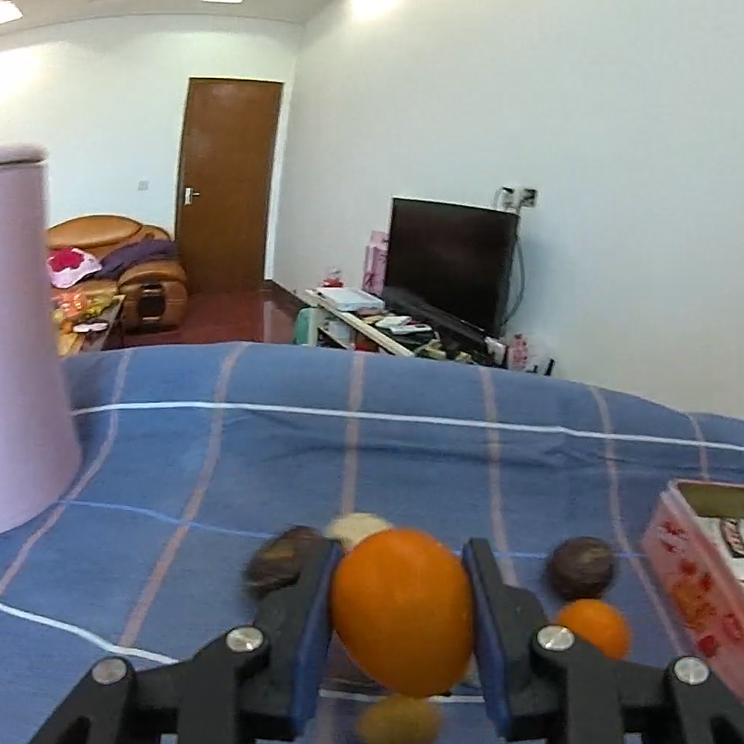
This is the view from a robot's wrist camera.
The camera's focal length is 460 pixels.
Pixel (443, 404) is 2in above the table.
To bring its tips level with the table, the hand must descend 3in.
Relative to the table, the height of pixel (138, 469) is 0in.
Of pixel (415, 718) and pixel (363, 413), pixel (363, 413) is higher.
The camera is 7in above the table.
